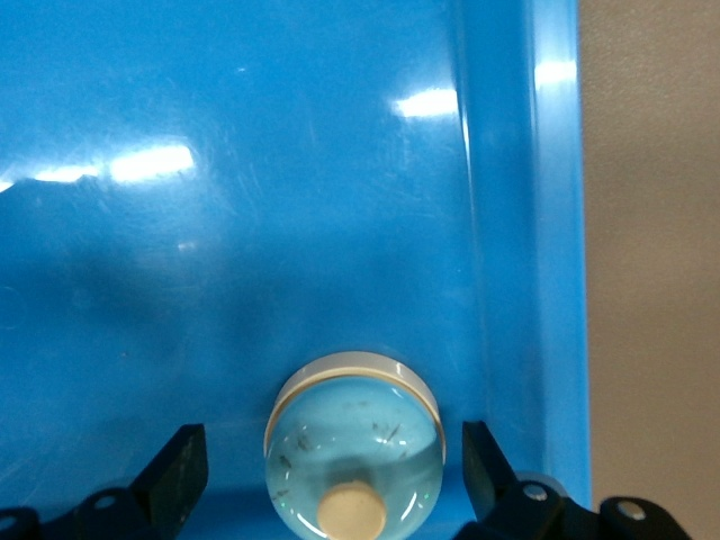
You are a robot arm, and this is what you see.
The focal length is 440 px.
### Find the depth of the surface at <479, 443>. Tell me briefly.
Around 0.131 meters.

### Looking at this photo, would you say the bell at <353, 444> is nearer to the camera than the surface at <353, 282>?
Yes

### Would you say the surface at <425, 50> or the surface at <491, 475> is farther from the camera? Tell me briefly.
The surface at <425, 50>, by depth.

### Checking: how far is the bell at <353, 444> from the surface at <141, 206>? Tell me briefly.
The distance is about 0.106 meters.

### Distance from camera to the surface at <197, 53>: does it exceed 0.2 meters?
No

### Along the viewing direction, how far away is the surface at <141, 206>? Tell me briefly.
Maybe 0.149 meters.

